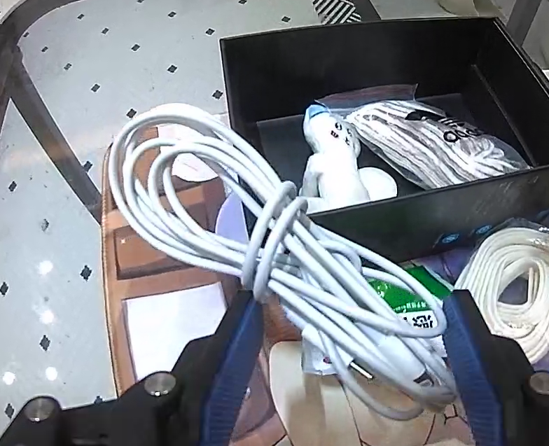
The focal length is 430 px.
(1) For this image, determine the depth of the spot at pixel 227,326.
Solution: 4.1 in
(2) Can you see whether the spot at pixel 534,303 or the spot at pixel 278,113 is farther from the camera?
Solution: the spot at pixel 278,113
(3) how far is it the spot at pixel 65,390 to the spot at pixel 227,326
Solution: 26.5 in
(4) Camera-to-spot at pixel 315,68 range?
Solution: 9.6 in
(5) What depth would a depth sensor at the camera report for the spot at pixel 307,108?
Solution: 10.9 in
